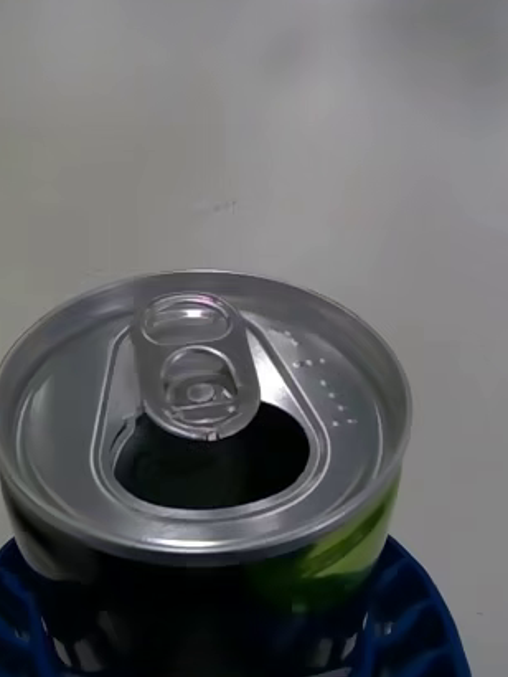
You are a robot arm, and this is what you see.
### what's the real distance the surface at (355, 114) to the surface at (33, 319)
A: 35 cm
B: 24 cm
B: 24 cm

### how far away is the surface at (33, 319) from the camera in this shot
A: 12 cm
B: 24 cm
B: 24 cm

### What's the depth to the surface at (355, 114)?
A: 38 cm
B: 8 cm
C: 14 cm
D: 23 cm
A: 38 cm

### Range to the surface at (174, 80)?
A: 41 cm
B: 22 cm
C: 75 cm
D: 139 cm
A: 41 cm

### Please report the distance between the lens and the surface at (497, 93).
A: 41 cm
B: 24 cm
A: 41 cm

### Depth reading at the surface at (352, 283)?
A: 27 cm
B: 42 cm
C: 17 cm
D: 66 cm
A: 27 cm

